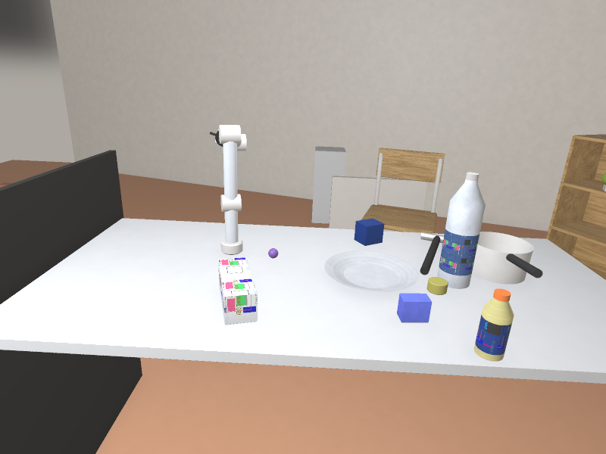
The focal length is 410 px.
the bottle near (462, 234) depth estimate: 41.9 inches
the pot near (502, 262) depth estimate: 44.6 inches
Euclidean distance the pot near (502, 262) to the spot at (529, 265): 5.4 inches
